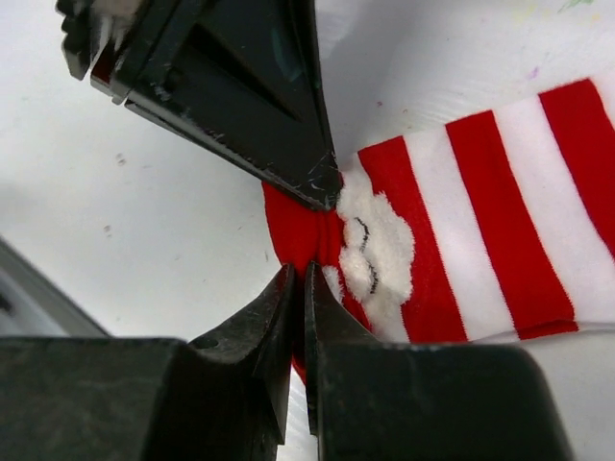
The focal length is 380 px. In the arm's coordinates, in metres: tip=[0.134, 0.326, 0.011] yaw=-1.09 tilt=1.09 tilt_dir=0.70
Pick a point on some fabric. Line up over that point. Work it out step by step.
Fabric: pixel (468, 230)
Spot straight below the gripper: (308, 276)
Gap right in the image ≈ 0.062 m
Gap up in the image ≈ 0.014 m
Image right, in the arm's axes = (cos(yaw), sin(yaw)) = (cos(-1.09), sin(-1.09)) = (0.462, -0.887)
Image up, in the arm's axes = (-sin(yaw), cos(yaw)) = (0.887, 0.462)
Move = gap right × image right + gap up × image up = 0.062 × (0.462, -0.887) + 0.014 × (0.887, 0.462) = (0.041, -0.049) m
Goal = tip + move = (0.134, 0.326) + (0.041, -0.049) = (0.175, 0.277) m
Distance to move = √(0.041² + (-0.049)²) = 0.064 m
Already lined up (within 0.02 m)? 0.064 ≥ 0.02, so no
